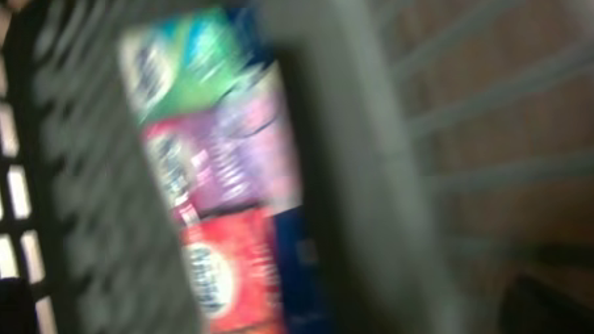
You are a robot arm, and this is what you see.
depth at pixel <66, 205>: 9.9in
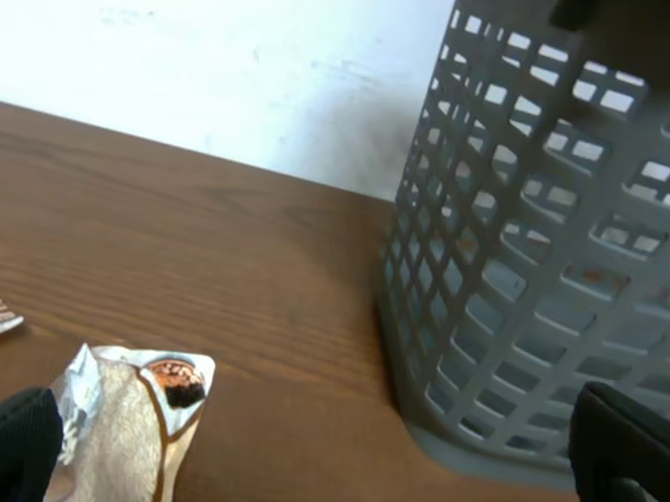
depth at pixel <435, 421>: 11.9in
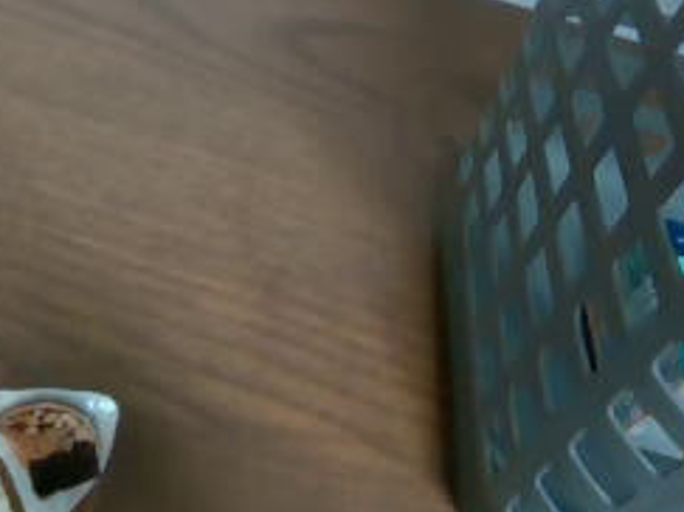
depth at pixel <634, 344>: 10.1in
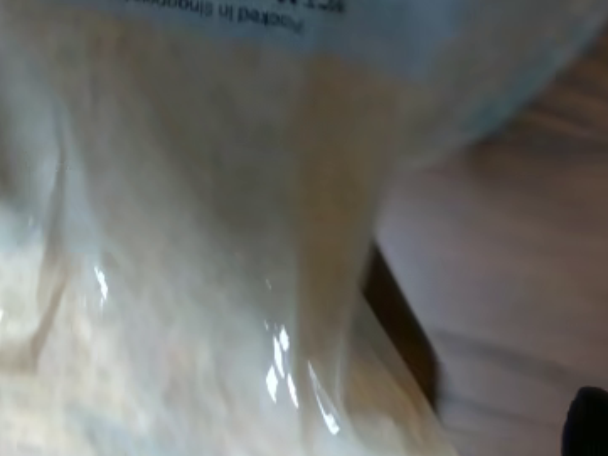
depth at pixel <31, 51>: 4.1in
